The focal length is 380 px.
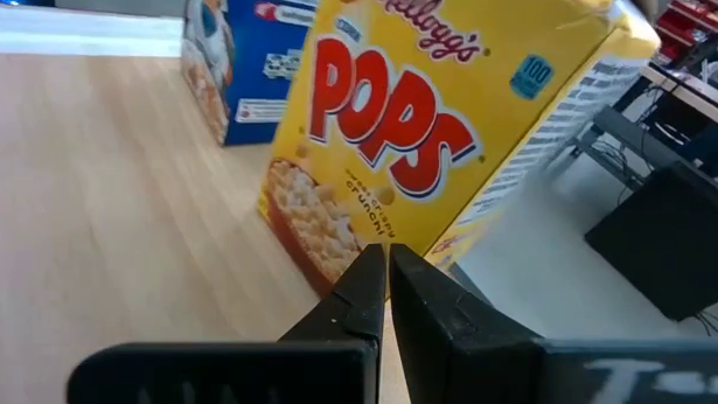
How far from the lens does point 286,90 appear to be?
175mm

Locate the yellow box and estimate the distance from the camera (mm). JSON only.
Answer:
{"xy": [408, 131], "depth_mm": 96}

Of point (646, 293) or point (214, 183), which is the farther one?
point (646, 293)

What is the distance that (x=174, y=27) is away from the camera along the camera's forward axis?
9.40 inches

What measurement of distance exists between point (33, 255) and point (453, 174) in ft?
0.43

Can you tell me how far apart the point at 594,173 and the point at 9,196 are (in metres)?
3.21

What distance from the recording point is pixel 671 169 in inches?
68.48

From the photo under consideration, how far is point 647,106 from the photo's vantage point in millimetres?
2596

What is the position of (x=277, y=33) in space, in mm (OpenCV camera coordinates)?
(-33, -68, 151)

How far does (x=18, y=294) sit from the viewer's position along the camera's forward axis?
0.364ft

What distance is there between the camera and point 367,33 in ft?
0.33

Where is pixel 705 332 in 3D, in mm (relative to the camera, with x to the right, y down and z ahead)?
(1684, 633, 1836)

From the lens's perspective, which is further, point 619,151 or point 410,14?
point 619,151

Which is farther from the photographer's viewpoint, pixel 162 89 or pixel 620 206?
pixel 620 206

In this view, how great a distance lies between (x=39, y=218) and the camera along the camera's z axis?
128 mm

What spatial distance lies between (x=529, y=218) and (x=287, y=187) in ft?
6.91

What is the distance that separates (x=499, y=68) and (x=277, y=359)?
0.225 feet

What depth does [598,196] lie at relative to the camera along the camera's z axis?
97.93 inches
